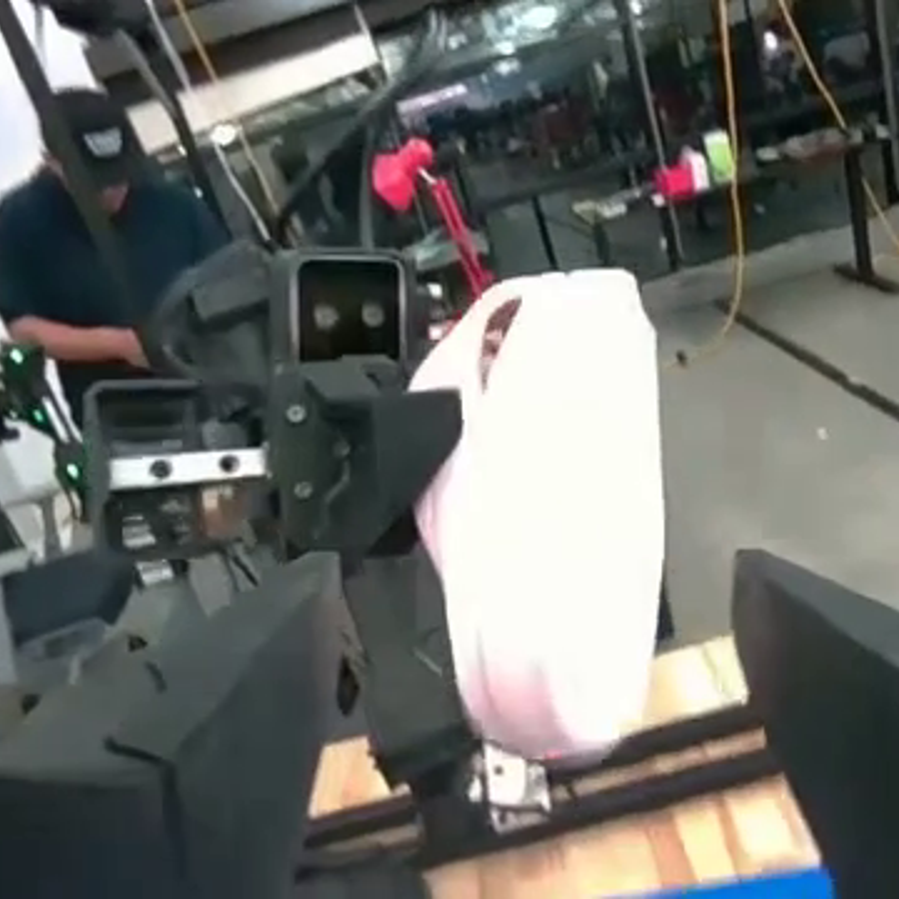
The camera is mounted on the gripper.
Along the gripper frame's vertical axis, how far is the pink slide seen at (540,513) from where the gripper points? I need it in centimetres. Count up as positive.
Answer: -2.7
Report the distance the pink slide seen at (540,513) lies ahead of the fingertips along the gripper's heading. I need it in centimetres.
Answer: 7.8
